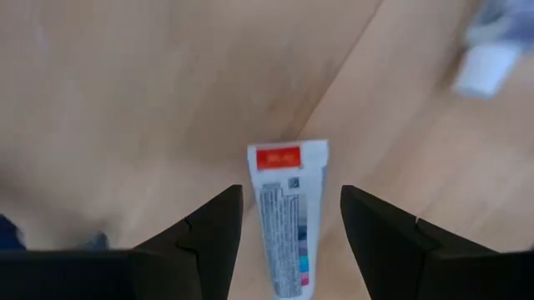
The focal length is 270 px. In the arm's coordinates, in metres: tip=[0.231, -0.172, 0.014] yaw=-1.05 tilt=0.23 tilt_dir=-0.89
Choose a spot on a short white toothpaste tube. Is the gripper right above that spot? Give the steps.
Short white toothpaste tube: at (284, 217)
Where the gripper would land: (276, 173)
Gap right in the picture: about 0.000 m
Gap up in the picture: about -0.015 m
Picture right, in the arm's axes = (cos(yaw), sin(yaw)) = (cos(-1.05), sin(-1.05)) = (0.498, -0.867)
Picture up, in the arm's axes = (-sin(yaw), cos(yaw)) = (0.867, 0.498)
Move = gap right * picture right + gap up * picture up = 0.000 * (0.498, -0.867) + (-0.015) * (0.867, 0.498) = (-0.013, -0.007) m
New position = tip + move = (0.231, -0.172) + (-0.013, -0.007) = (0.218, -0.179) m
Length of the move = sqrt((-0.013)^2 + (-0.007)^2) = 0.015 m
Lined up (within 0.02 m)? 0.015 < 0.02, so yes
